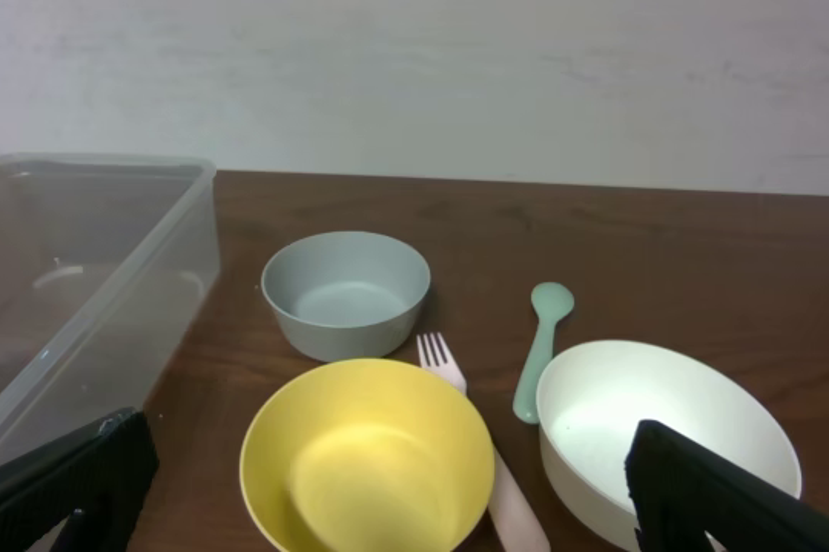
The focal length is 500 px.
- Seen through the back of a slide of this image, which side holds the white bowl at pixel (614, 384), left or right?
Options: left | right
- left
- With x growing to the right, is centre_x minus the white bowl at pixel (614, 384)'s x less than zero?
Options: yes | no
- yes
